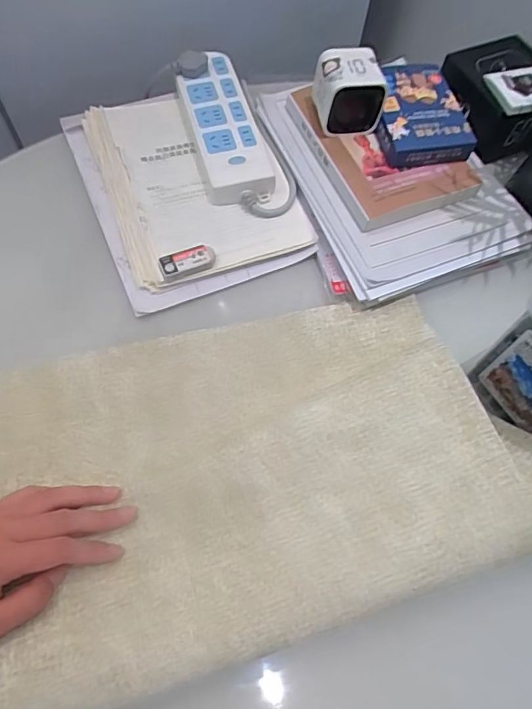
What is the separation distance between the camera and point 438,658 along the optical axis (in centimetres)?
43.4

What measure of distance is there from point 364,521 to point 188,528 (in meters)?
0.142

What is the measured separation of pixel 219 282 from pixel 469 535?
1.091ft

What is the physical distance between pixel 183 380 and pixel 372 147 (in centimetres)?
33.3

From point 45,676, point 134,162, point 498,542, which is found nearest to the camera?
point 45,676

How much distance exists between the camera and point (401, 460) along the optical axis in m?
0.404

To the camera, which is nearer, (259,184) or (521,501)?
(521,501)

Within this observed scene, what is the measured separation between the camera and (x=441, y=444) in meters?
0.405

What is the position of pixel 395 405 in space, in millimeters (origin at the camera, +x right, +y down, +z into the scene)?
(111, 44, 418)

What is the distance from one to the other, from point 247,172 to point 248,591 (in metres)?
0.416

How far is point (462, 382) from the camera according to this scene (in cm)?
42.0

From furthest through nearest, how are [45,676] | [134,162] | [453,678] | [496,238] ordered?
[134,162]
[496,238]
[453,678]
[45,676]

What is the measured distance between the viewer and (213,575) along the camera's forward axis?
374 mm

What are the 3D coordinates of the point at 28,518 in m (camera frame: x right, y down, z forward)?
(-0.182, 0.126, 0.374)

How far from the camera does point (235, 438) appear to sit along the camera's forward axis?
0.424 metres

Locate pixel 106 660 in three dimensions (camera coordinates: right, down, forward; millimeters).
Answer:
(-112, 216, 344)

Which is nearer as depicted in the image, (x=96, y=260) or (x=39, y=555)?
(x=39, y=555)

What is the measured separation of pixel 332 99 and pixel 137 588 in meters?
0.495

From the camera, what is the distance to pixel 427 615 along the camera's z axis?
0.448 m

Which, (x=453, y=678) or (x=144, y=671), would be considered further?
(x=453, y=678)

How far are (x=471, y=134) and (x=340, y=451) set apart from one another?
380 mm

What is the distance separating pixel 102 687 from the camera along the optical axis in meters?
0.338

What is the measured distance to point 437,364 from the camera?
428mm
